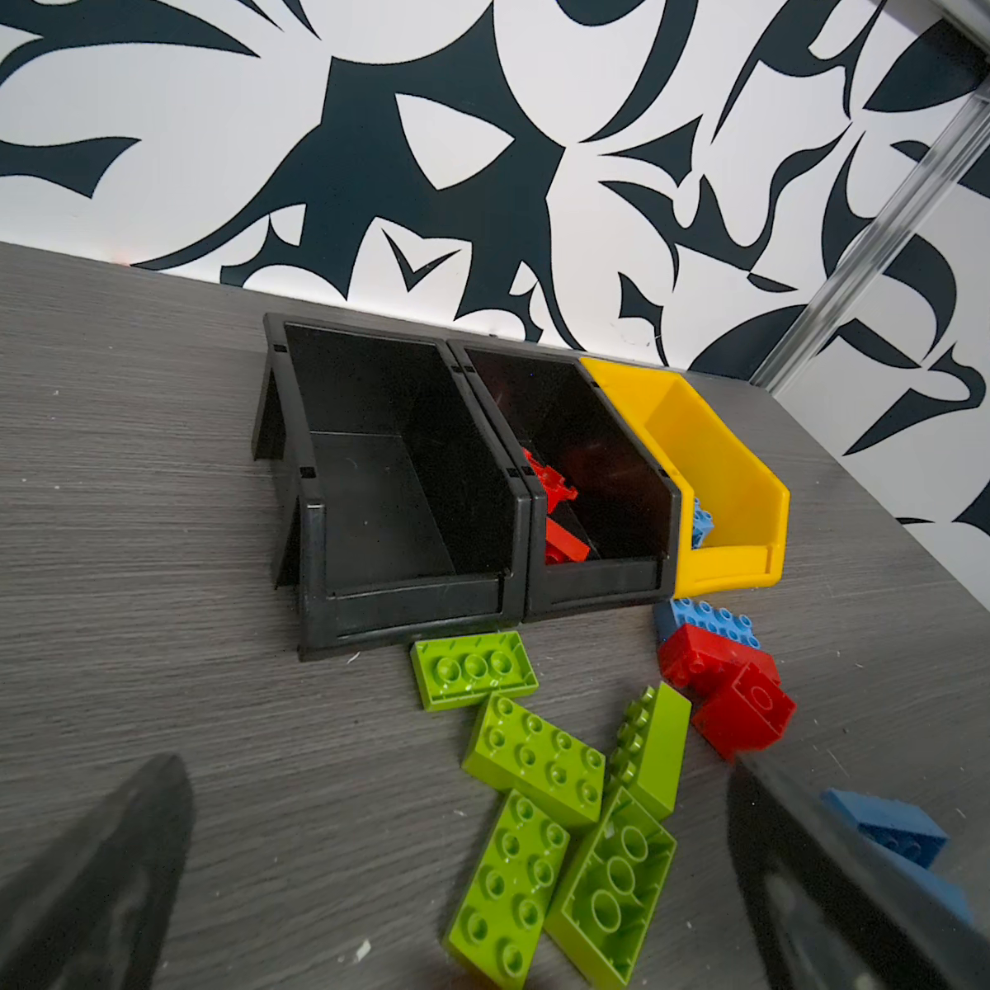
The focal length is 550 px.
Depth of the green brick @ (536, 757) from the viewer? Give it in millimeters. Digits only.
263
Determine the length of the green brick @ (536, 757). Give it in millimeters. Digits only.
67
I'd like to know the width of the green brick @ (536, 757). Give it in millimeters. Digits only.
34
